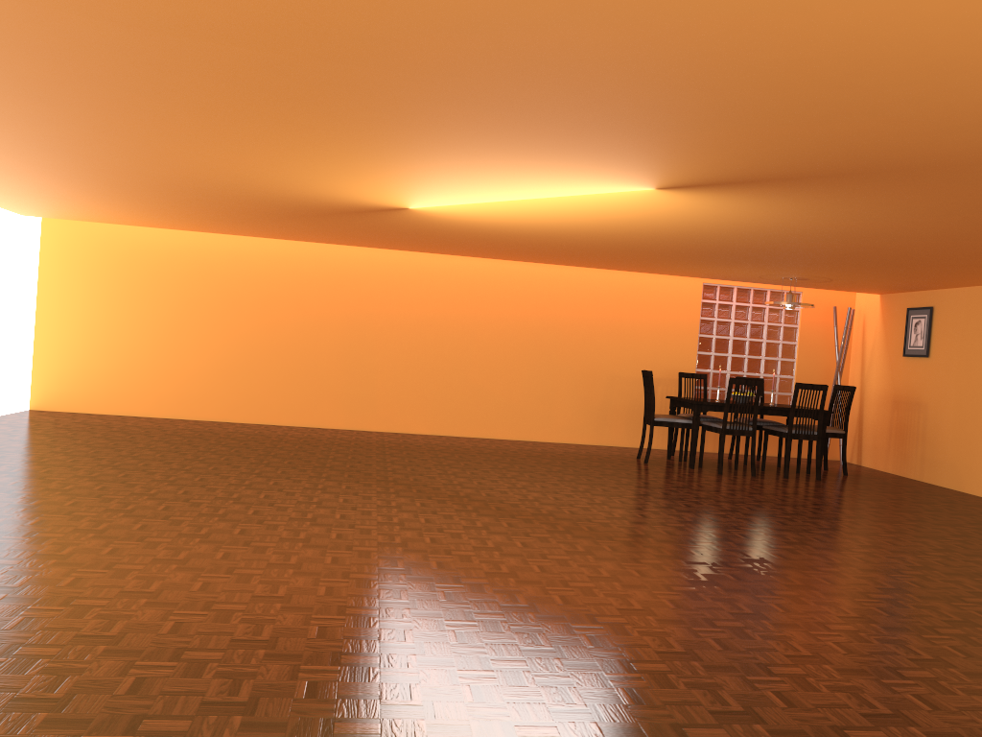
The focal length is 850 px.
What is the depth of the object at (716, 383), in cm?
745.5
